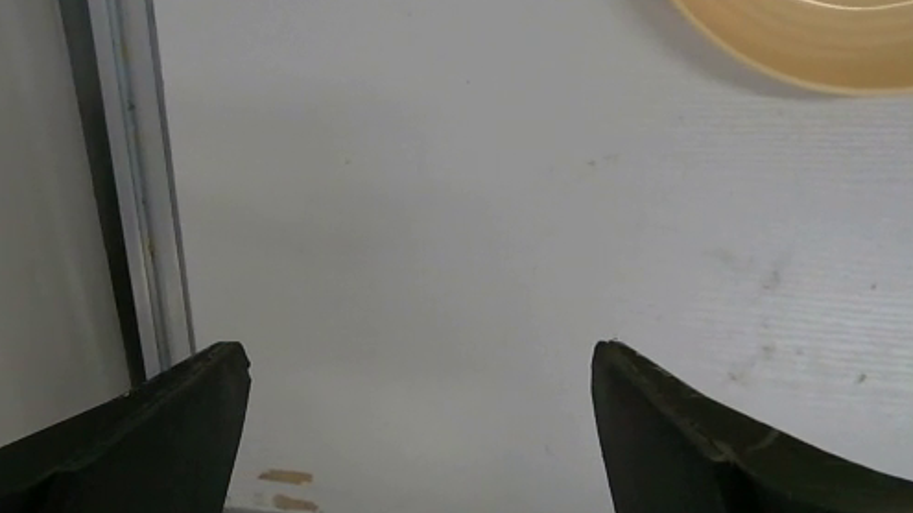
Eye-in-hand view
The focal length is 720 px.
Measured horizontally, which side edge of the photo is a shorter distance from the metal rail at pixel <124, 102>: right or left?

Left

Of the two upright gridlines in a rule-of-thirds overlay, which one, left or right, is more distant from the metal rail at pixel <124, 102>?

Right

